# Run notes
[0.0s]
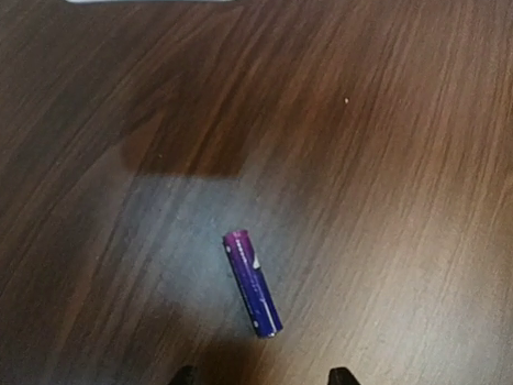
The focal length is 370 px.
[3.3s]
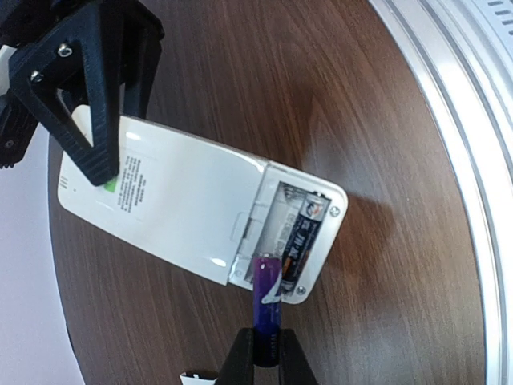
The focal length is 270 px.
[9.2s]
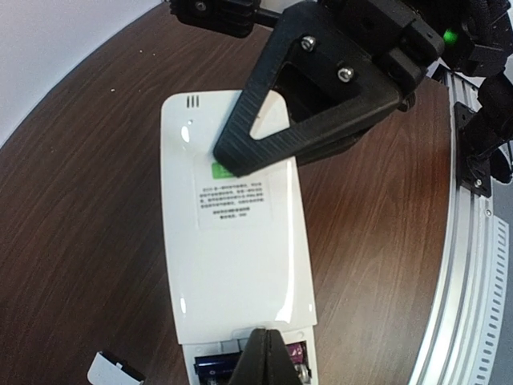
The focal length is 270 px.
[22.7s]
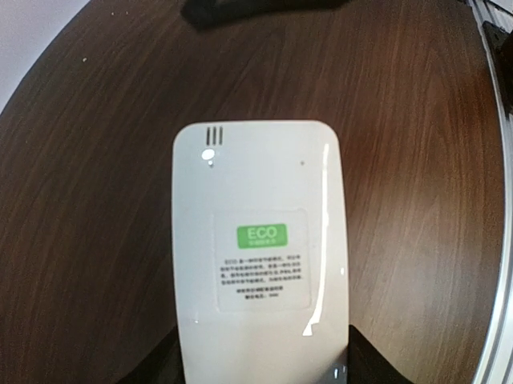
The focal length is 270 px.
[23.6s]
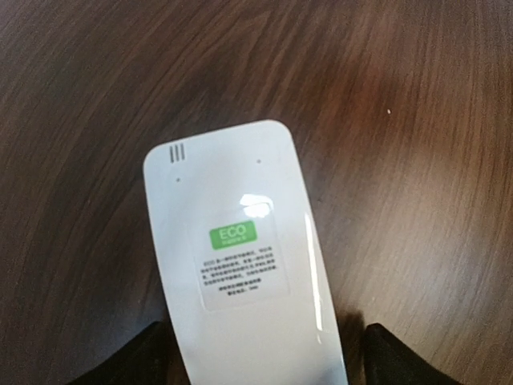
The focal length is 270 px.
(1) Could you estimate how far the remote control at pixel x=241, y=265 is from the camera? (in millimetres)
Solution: ~83 mm.
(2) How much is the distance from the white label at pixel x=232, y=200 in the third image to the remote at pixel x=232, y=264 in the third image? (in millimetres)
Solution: ~23 mm.
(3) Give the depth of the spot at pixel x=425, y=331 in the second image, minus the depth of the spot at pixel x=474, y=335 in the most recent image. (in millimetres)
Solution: 63 mm.
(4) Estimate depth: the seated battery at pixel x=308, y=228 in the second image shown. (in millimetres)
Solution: ~103 mm.
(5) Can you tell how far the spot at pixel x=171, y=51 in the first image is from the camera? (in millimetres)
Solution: ~178 mm.
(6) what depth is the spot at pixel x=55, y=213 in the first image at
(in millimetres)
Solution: ~147 mm.
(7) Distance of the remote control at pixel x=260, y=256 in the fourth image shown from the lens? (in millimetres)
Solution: ~77 mm.
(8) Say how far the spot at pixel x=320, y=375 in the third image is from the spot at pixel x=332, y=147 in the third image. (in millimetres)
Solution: ~215 mm.
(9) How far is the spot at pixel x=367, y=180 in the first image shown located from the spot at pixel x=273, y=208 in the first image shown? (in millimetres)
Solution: ~46 mm.
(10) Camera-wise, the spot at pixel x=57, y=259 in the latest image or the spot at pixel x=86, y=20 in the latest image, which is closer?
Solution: The spot at pixel x=57, y=259 in the latest image.
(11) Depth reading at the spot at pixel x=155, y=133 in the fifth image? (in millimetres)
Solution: ~109 mm.
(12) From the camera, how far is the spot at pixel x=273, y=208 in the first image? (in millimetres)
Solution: ~156 mm.
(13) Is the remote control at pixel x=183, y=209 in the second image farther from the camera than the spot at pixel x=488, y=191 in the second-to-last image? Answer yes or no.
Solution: No.
